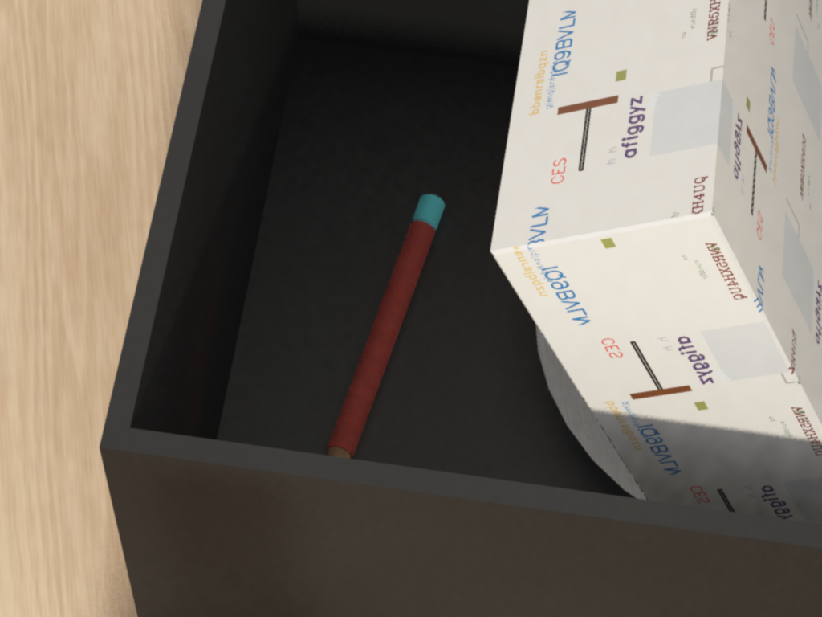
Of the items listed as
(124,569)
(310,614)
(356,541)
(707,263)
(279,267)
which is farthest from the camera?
(279,267)

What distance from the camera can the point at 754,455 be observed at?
2.085 feet

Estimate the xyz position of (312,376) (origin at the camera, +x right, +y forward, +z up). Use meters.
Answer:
(-0.034, 0.795, -0.024)

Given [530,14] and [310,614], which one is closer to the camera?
[530,14]

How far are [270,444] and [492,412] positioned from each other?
0.077 metres

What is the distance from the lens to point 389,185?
0.834 m

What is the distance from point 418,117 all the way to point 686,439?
25.0cm

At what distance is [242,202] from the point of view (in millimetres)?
766

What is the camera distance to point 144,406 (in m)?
0.620

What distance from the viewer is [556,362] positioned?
781mm

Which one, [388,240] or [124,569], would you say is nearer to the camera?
[124,569]

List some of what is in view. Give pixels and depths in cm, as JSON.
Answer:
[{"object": "pen", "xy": [385, 328], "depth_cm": 79.5}]

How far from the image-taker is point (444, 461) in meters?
0.781

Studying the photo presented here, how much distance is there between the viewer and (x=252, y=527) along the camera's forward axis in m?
0.629

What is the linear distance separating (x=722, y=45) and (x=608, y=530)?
12.9 cm

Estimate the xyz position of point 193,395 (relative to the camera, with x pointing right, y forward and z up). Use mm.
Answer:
(-67, 712, -27)

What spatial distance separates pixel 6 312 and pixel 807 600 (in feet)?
1.062

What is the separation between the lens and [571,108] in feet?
1.978
